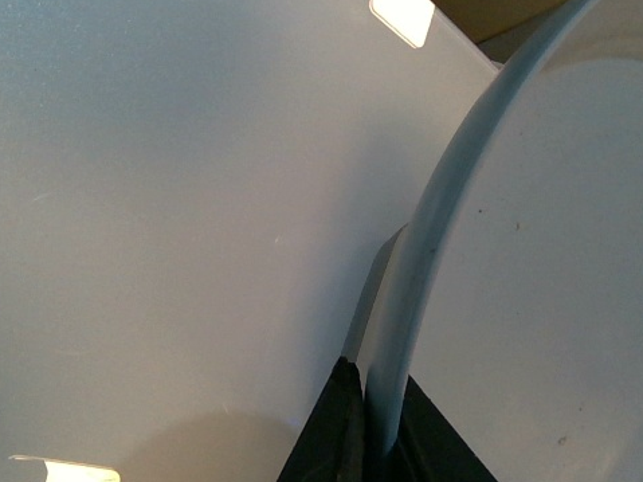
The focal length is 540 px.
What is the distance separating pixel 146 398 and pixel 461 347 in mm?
292

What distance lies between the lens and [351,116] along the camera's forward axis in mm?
472

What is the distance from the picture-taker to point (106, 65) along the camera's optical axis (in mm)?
356

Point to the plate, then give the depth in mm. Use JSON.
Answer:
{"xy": [587, 267], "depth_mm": 143}

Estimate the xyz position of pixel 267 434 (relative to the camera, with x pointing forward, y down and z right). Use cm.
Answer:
(40.9, 15.0, -4.2)

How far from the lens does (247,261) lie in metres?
0.408

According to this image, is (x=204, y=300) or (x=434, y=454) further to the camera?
(x=204, y=300)

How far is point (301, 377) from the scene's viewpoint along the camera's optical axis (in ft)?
1.411

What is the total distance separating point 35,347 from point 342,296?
23.7 cm

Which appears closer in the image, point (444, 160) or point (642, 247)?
point (444, 160)

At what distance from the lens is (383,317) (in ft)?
0.285

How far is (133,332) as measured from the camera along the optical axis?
1.168 feet

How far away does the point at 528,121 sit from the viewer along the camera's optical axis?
0.122 metres

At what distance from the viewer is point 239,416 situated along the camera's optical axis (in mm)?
397

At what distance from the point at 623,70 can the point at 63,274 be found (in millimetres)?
317

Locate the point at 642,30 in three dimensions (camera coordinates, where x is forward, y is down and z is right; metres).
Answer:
(0.132, -0.051, 0.078)

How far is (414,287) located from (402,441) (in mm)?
23
